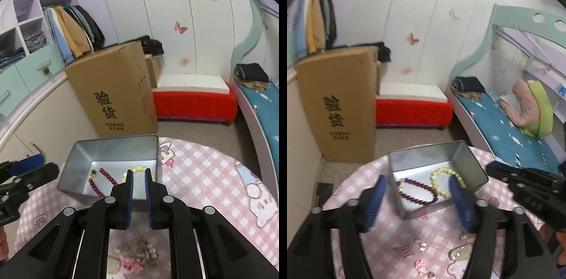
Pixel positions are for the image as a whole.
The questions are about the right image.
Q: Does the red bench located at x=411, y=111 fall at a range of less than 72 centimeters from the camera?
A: No
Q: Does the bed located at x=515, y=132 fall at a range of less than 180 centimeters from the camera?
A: Yes
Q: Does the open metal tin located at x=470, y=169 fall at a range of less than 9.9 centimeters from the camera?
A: No
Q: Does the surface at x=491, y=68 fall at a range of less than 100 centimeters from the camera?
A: No
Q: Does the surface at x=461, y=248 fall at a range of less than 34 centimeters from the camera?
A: Yes
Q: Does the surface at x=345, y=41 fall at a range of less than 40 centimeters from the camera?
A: No
